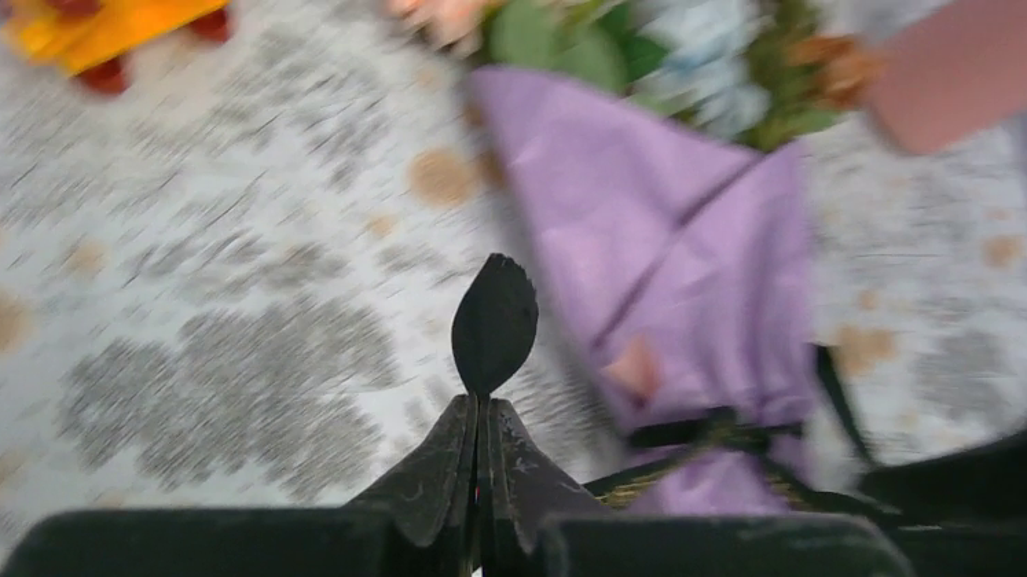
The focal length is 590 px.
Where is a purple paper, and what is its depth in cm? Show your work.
Pixel: (667, 212)
Edge pixels: (640, 108), (655, 424)
Apparent size = √((655 − 640)² + (424 − 108)²) = 316 px
True size ≈ 19.5 cm
Distance from the camera = focal length × true size / apparent size = 590 × 19.5 / 316 = 36.4 cm
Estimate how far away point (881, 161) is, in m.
0.564
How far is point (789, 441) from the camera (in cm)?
36.2
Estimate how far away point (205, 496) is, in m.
0.274
